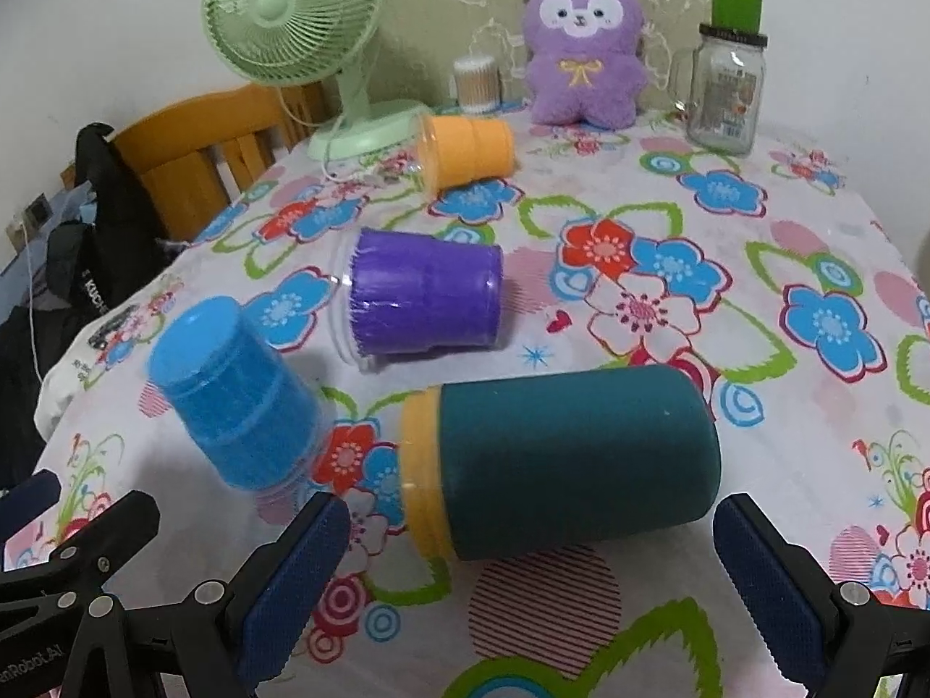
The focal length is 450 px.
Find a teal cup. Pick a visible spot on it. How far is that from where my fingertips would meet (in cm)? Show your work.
Where the fingertips would meet: at (534, 493), depth ≈ 12.9 cm
Teal cup: at (578, 463), depth ≈ 13.7 cm
Ahead = object depth − fingertip depth = 13.7 − 12.9 = 0.8 cm
Right of the fingertips ≈ 1.4 cm
Down from the fingertips ≈ -0.8 cm
Straight-line distance = √(ahead² + right² + down²) = √(0.8² + 1.4² + (-0.8)²) = 1.8 cm
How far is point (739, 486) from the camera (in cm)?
18.0
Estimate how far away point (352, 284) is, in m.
0.188
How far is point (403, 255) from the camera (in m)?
0.197
